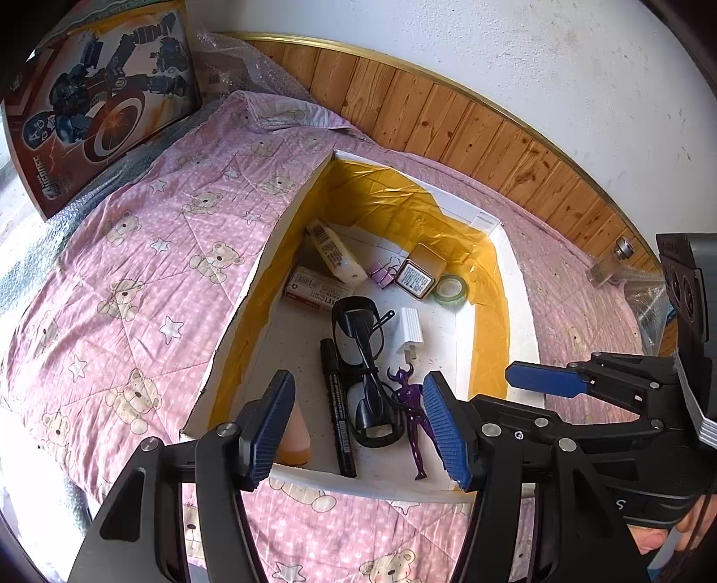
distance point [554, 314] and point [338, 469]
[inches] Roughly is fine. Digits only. 19
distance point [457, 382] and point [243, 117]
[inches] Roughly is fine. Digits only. 25
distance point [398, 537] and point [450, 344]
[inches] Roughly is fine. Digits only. 9
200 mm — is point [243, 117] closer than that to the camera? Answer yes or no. No
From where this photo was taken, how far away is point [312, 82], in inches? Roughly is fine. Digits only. 20
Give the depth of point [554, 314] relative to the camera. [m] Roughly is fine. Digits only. 0.44
